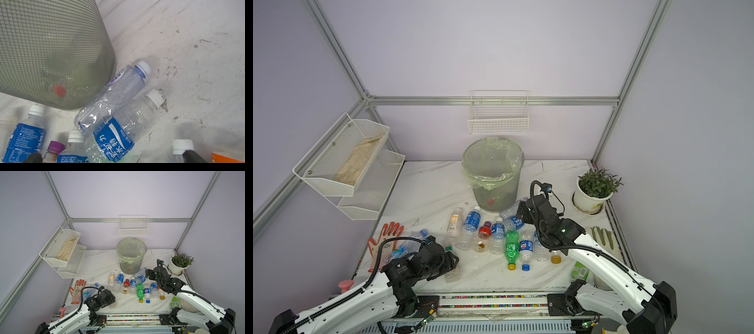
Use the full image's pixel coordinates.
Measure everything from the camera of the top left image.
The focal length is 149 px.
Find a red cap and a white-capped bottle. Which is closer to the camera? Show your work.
Red cap: pixel (59, 90), depth: about 24.5 cm
White-capped bottle: pixel (115, 93), depth: about 29.1 cm
Comparison: 24.5 < 29.1
Answer: red cap
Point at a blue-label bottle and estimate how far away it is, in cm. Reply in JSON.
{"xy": [121, 129], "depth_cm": 24.5}
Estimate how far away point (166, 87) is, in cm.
31.2
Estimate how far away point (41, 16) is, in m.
0.151
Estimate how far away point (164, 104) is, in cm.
30.0
